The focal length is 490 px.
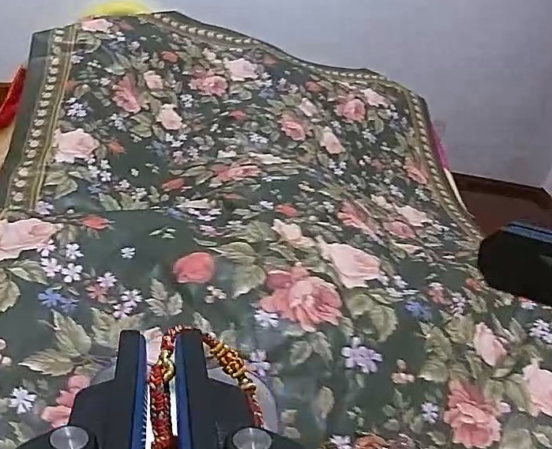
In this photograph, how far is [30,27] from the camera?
1294mm

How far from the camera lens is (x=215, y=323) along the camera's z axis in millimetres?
308

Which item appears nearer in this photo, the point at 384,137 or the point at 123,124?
the point at 123,124

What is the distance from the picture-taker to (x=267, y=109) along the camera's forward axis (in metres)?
0.742

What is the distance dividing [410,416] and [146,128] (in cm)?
49.1

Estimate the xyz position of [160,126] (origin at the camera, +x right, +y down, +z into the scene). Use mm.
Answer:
(-157, -137, 649)

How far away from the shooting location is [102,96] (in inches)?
23.55

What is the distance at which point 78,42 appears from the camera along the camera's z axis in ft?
2.057

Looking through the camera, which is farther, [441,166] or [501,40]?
[501,40]

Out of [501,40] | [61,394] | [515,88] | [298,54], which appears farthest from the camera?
[515,88]

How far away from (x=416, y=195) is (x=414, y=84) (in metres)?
1.137

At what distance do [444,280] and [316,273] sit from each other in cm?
12.3

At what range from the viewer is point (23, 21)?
1.277 meters

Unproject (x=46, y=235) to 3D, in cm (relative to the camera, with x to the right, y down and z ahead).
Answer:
(-16.3, 0.8, 32.0)

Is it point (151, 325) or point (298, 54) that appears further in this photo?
point (298, 54)

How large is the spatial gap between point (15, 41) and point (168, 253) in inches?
53.45

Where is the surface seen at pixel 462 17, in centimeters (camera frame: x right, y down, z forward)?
(74.7, -76.2, 164.2)

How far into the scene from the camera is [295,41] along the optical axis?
1568mm

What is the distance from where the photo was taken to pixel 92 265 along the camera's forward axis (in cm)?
32.0

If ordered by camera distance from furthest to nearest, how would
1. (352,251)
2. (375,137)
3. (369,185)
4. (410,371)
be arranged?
(375,137), (369,185), (352,251), (410,371)

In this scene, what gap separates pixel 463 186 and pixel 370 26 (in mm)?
902

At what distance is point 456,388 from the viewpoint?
1.085 feet

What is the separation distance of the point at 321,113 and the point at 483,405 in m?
0.571
